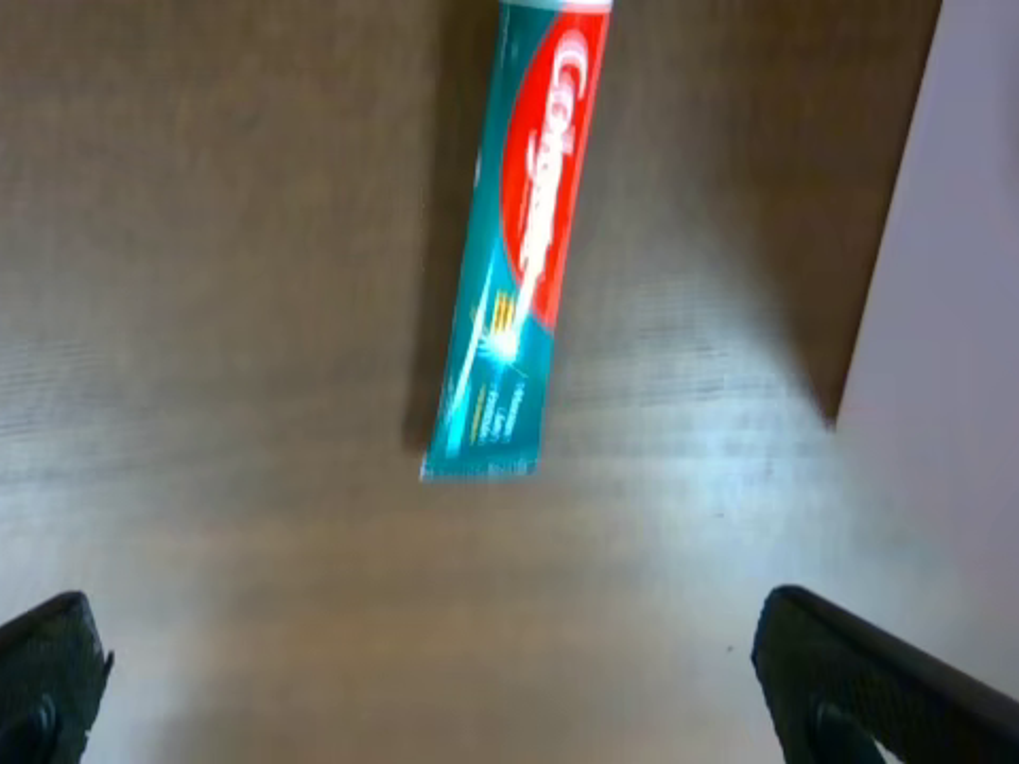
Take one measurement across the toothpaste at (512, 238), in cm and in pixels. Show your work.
Real span ~ 2.2 cm
Endpoints: (467, 231), (565, 247)
Span in the image = sqrt((565 - 467)**2 + (247 - 231)**2) = 99 px
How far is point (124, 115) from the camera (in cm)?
14.8
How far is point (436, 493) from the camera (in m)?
0.211
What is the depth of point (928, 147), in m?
0.164
